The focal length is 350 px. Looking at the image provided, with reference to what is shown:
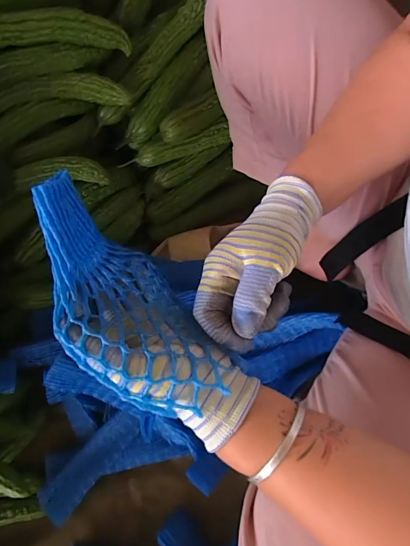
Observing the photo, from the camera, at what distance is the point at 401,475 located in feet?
0.811

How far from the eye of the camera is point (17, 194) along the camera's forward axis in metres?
0.538

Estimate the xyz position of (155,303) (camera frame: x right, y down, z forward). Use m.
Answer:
(-0.043, 0.024, 0.288)

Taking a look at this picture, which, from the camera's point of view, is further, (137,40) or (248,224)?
(137,40)

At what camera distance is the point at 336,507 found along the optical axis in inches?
9.21

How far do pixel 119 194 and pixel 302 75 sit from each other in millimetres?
350

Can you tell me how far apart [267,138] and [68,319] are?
0.327m

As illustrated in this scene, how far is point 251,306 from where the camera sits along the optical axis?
0.257 metres

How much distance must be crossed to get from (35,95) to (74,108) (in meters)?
0.061

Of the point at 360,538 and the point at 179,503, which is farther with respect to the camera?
the point at 179,503

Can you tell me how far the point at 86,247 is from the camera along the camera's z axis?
0.280 metres

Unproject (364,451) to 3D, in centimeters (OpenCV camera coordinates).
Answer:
(10.8, 12.2, 25.9)

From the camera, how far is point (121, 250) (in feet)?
1.028

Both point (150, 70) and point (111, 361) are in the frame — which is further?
point (150, 70)

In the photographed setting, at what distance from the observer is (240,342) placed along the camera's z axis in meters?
0.261

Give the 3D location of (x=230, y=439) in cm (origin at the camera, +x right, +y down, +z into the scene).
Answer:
(1.5, 11.1, 24.2)

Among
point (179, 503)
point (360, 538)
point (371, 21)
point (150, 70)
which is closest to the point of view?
point (360, 538)

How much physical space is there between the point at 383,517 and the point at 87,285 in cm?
24.2

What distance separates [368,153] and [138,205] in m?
0.399

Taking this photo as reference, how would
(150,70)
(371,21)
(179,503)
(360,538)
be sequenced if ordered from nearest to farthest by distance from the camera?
(360,538), (371,21), (150,70), (179,503)

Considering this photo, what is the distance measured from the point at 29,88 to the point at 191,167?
272 millimetres

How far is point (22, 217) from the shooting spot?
56.0cm

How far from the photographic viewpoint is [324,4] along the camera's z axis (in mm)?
346
